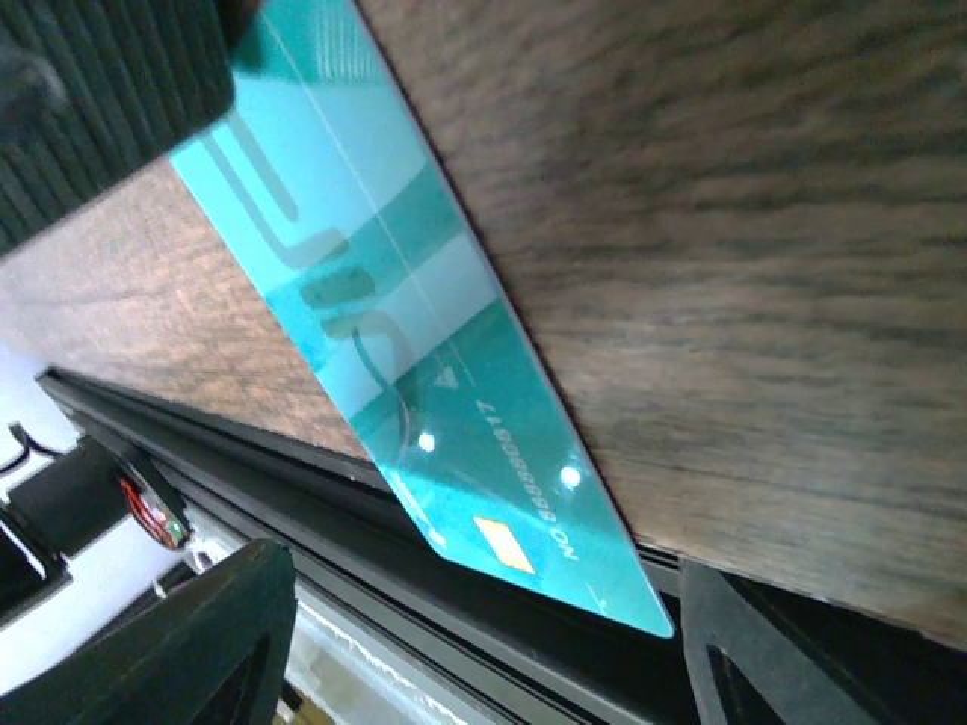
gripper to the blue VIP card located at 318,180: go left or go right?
Left

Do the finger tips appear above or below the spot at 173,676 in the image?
Above

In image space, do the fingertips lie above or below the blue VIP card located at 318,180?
Below

